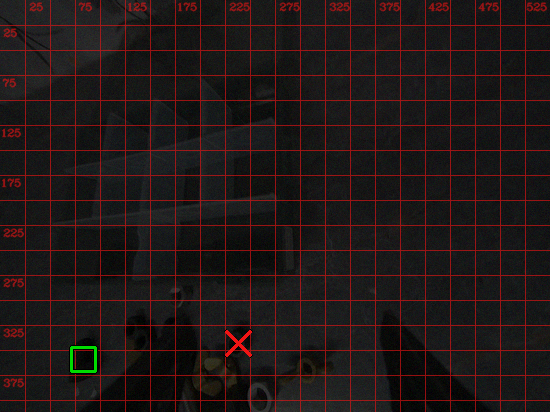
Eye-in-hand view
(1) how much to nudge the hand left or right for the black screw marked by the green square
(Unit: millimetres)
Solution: 243 to the left
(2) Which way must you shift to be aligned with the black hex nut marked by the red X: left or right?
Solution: left
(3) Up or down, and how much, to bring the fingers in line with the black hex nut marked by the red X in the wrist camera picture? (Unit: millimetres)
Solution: 135 down
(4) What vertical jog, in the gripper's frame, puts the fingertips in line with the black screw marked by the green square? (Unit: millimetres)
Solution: 199 down
